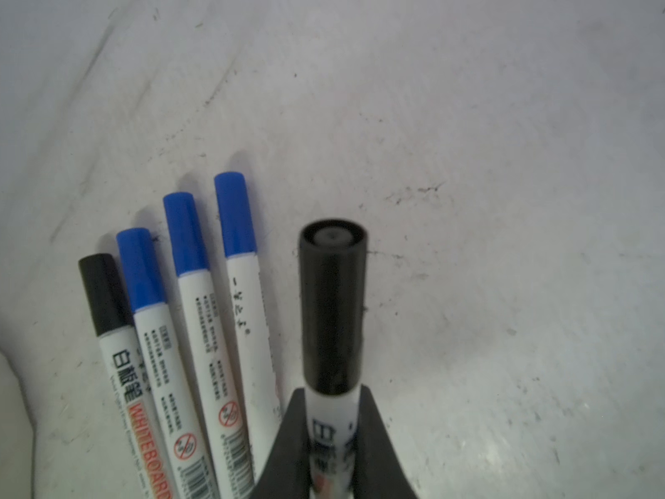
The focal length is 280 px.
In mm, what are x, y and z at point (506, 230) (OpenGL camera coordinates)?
(72, 8, -117)

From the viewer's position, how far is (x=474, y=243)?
11.8cm

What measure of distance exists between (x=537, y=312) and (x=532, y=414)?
0.04m

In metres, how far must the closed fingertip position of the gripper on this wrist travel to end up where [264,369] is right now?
0.03

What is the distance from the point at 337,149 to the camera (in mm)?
126

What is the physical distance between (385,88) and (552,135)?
7.2 cm

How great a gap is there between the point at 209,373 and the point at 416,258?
0.319ft

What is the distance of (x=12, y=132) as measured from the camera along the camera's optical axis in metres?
0.14

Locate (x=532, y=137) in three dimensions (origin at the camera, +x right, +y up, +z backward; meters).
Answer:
(0.084, 0.044, -0.117)

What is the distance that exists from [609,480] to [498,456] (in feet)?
0.13

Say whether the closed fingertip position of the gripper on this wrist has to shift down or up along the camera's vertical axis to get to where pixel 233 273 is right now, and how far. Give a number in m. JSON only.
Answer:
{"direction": "up", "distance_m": 0.039}

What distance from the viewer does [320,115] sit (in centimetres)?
12.7

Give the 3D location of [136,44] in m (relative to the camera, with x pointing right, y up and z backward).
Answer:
(-0.101, 0.099, -0.139)

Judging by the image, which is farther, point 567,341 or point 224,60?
point 224,60

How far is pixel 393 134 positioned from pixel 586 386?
0.12 meters

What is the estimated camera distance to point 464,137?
0.12m

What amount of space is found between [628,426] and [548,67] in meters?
0.14

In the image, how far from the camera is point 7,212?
144 mm

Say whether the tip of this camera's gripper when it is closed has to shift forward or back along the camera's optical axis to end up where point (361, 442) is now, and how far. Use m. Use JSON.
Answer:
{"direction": "back", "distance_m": 0.034}

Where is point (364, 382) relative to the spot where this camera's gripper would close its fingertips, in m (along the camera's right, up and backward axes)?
(0.016, -0.005, -0.026)

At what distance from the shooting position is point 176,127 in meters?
0.14

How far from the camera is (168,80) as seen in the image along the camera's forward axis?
0.14 m

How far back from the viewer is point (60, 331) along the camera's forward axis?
0.453 ft
